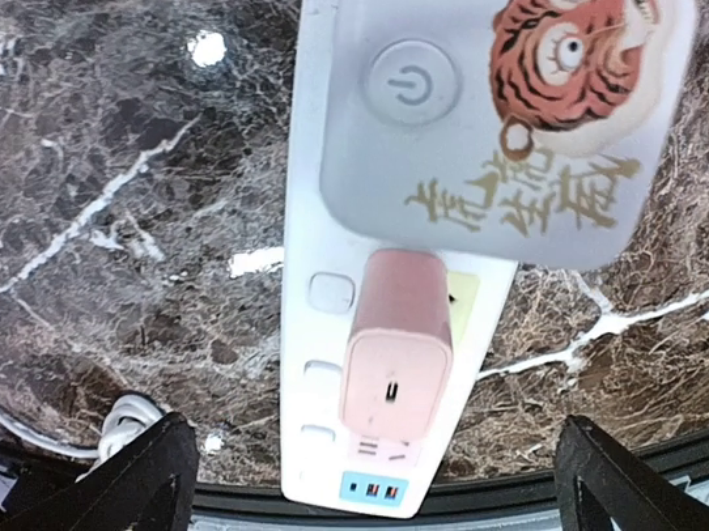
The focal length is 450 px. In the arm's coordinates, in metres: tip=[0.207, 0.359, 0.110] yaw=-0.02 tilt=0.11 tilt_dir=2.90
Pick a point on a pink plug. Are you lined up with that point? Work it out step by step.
Pink plug: pixel (398, 357)
Where the gripper would land: (385, 386)
Offset right in the image ≈ 0.003 m
Offset up in the image ≈ 0.010 m
Image right, in the arm's axes = (cos(yaw), sin(yaw)) = (cos(-0.02), sin(-0.02)) = (1.000, -0.020)
Image up, in the arm's axes = (-sin(yaw), cos(yaw)) = (0.020, 1.000)
Move = offset right × image right + offset up × image up = 0.003 × (1.000, -0.020) + 0.010 × (0.020, 1.000) = (0.003, 0.010) m
Target = tip + move = (0.207, 0.359) + (0.003, 0.010) = (0.210, 0.369) m
Length of the move = √(0.003² + 0.010²) = 0.010 m
Lined up (within 0.02 m)? 0.010 < 0.02, so yes
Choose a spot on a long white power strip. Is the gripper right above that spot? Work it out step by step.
Long white power strip: pixel (331, 468)
Where the gripper would land: (385, 386)
Offset right in the image ≈ -0.030 m
Offset up in the image ≈ -0.111 m
Image right, in the arm's axes = (cos(yaw), sin(yaw)) = (cos(-0.02), sin(-0.02)) = (1.000, -0.020)
Image up, in the arm's axes = (-sin(yaw), cos(yaw)) = (0.020, 1.000)
Move = offset right × image right + offset up × image up = -0.030 × (1.000, -0.020) + (-0.111) × (0.020, 1.000) = (-0.032, -0.110) m
Target = tip + move = (0.207, 0.359) + (-0.032, -0.110) = (0.175, 0.249) m
Length of the move = √((-0.032)² + (-0.110)²) = 0.115 m
Lined up (within 0.02 m)? 0.115 ≥ 0.02, so no
